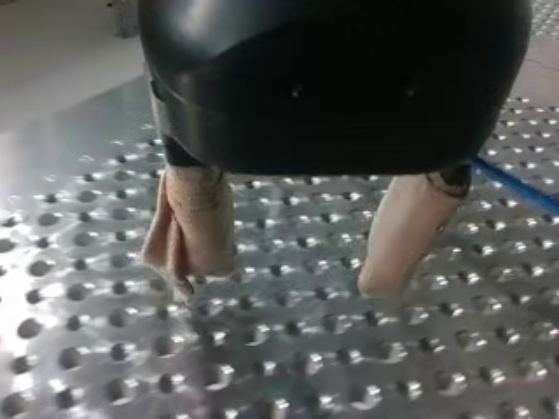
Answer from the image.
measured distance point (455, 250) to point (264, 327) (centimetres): 9
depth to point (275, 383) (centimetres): 16
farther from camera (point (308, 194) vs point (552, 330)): point (308, 194)
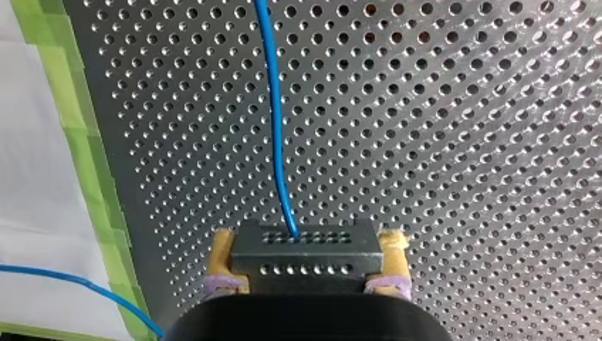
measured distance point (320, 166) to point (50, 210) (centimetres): 31
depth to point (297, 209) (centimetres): 43
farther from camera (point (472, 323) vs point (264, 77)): point (472, 323)
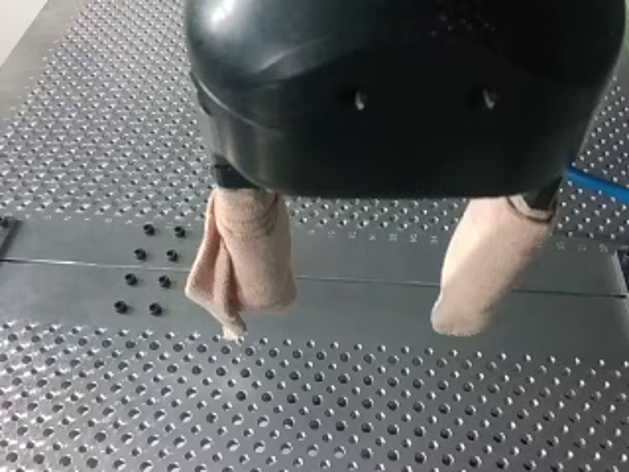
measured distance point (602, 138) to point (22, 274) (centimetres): 62
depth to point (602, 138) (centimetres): 67
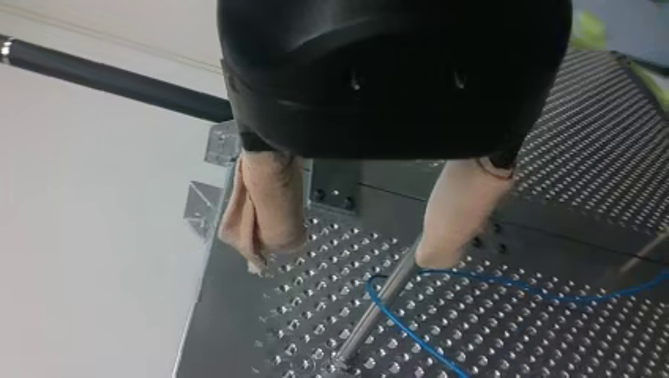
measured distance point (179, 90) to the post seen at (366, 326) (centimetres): 39
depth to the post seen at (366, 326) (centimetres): 32
